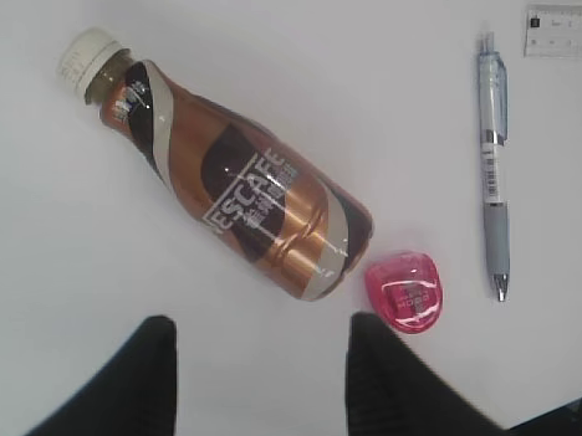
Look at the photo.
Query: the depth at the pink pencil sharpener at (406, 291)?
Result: 33.3 cm, roughly.
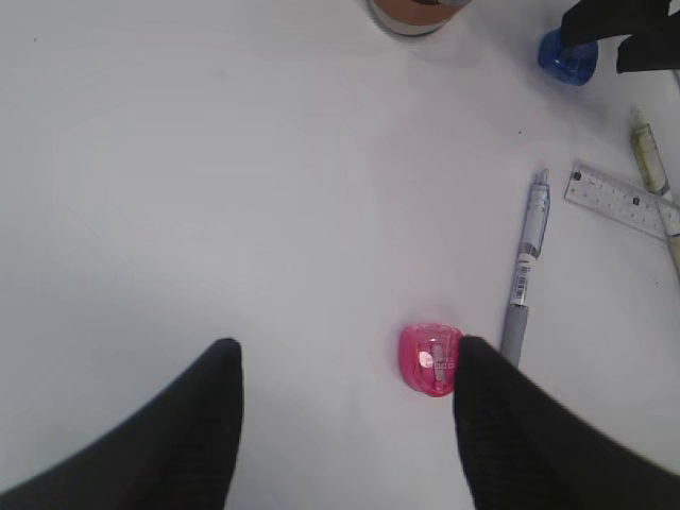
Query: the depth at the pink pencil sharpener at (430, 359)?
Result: 30.2 cm, roughly.
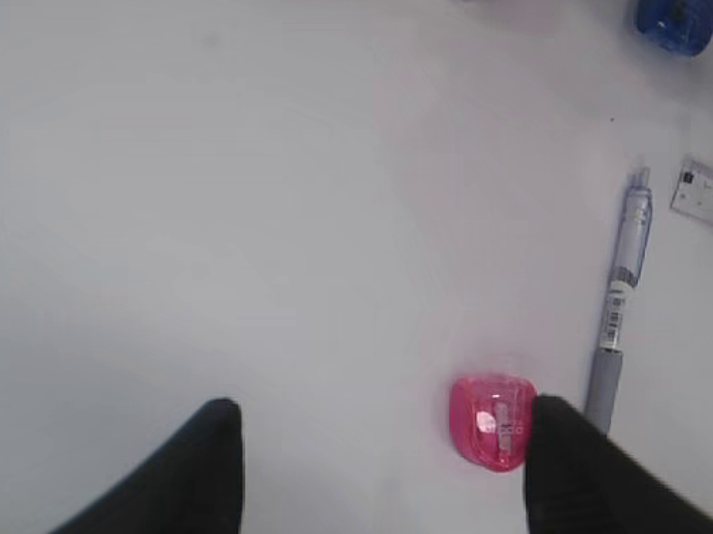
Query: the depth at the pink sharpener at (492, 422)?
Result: 30.1 cm, roughly.
